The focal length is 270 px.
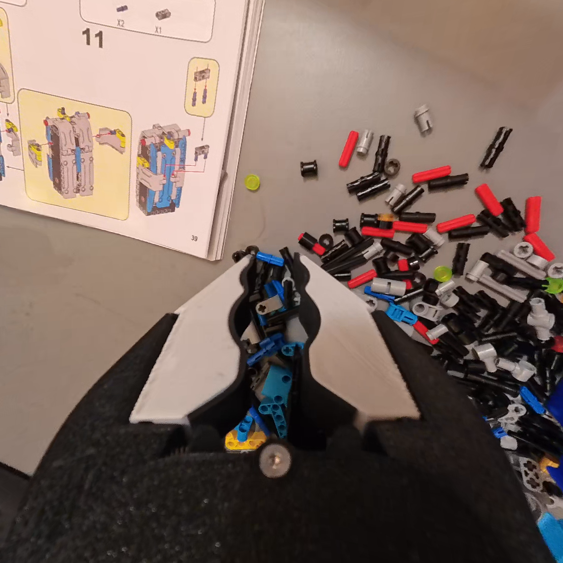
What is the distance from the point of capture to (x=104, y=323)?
0.196 metres

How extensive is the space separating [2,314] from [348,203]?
10.67 inches

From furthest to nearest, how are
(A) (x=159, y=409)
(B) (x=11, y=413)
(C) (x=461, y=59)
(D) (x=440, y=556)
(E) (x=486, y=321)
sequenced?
1. (B) (x=11, y=413)
2. (E) (x=486, y=321)
3. (C) (x=461, y=59)
4. (A) (x=159, y=409)
5. (D) (x=440, y=556)

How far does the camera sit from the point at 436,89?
0.410 feet

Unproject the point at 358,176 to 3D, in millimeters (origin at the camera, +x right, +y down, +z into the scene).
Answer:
(39, -53, 140)

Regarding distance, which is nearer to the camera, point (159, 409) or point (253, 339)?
point (159, 409)

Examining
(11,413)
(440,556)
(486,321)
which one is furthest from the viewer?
(11,413)

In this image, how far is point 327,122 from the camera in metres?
0.137

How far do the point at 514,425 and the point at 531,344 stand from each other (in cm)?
4.9

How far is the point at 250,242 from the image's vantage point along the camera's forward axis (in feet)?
0.526

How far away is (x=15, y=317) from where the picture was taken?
211mm

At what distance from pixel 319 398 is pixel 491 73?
0.152 m

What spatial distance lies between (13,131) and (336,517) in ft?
0.771

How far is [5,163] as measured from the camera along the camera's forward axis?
0.164m

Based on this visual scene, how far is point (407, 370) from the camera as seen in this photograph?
0.241 feet

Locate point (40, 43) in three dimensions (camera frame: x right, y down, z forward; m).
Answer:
(-0.126, -0.124, 0.144)

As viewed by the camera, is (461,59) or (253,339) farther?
(253,339)

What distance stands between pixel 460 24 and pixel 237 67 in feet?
0.321

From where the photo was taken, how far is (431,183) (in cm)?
13.1

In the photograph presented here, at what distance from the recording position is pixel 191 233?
15.7cm

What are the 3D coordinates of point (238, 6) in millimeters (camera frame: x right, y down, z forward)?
(-20, -126, 128)

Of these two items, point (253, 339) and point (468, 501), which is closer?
point (468, 501)

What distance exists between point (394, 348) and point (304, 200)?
3.74 inches
